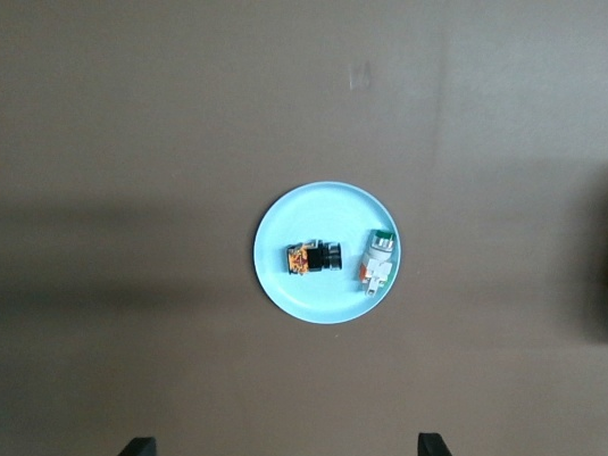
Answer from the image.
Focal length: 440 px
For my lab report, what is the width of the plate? 187 mm
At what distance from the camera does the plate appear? 594 mm
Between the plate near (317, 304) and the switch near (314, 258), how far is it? 76 mm
